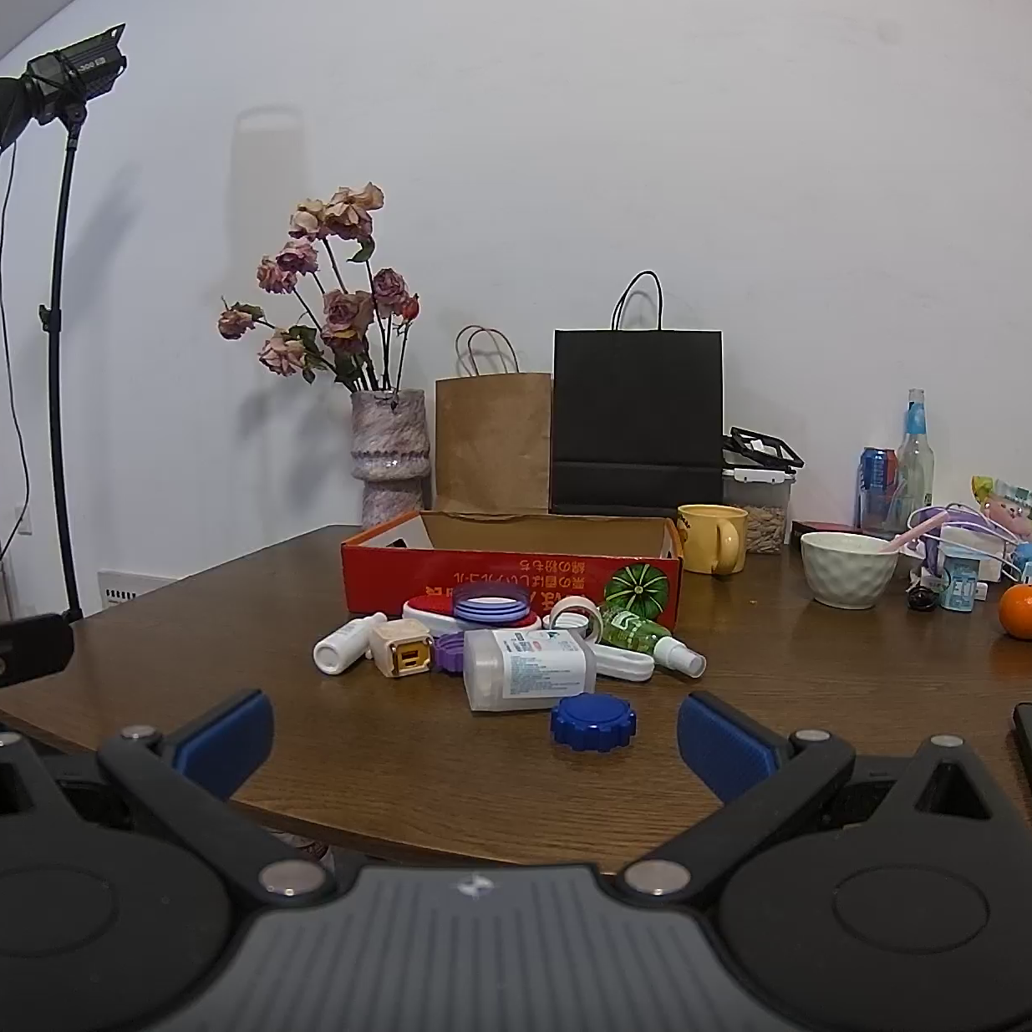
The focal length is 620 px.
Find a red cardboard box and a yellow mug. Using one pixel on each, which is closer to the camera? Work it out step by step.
Red cardboard box: pixel (404, 558), depth ≈ 60.4 cm
Yellow mug: pixel (710, 528), depth ≈ 74.8 cm
Compare the depths: 60.4 < 74.8
Answer: red cardboard box
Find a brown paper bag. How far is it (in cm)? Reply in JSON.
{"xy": [492, 423], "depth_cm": 99.6}
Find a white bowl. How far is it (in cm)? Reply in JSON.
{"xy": [850, 573], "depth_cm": 57.7}
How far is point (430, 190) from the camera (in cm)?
100.0
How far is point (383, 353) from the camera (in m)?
0.980
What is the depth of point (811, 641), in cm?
51.7
